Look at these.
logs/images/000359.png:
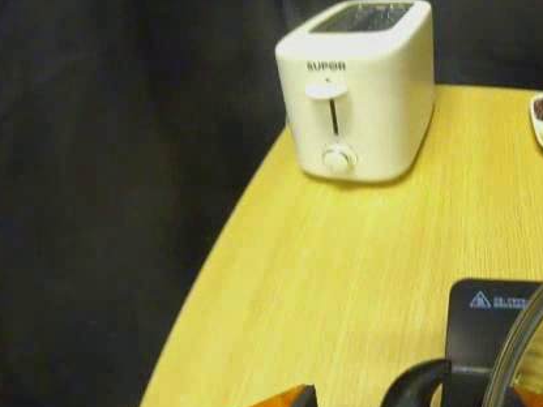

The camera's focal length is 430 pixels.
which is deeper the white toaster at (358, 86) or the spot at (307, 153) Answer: The spot at (307, 153)
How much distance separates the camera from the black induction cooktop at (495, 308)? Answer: 8.8 inches
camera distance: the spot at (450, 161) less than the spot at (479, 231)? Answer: No
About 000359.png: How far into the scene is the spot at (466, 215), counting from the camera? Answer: 14.0 inches
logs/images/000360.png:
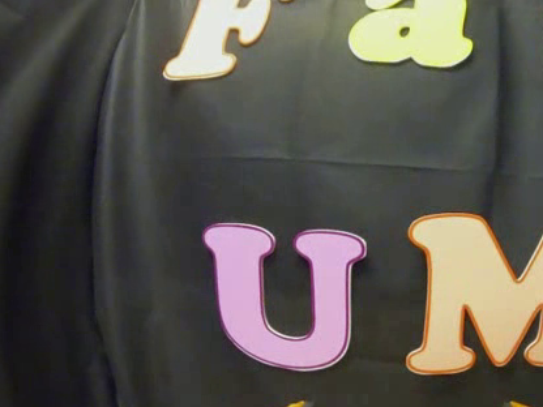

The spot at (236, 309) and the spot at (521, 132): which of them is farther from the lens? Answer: The spot at (236, 309)
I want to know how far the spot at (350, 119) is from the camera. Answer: 26.9 inches
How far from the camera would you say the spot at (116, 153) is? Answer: 34.1 inches
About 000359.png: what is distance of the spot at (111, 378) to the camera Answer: 15.1 inches
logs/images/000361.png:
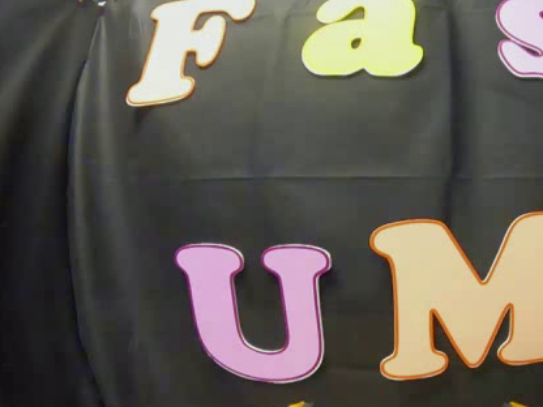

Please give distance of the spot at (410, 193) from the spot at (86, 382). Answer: 34.0 inches
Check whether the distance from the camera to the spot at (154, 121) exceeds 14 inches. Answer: Yes
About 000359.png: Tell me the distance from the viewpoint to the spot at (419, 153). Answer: 17.7 inches
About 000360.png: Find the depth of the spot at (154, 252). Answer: 32.5 inches
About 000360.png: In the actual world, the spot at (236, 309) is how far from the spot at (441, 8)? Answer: 28.5 inches
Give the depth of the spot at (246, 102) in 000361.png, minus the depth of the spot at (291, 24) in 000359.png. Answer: 4.6 inches
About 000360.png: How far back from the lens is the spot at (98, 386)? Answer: 33.1 inches
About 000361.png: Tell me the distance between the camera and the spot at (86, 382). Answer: 33.3 inches
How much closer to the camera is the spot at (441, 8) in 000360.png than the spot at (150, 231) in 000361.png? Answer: 7.1 inches
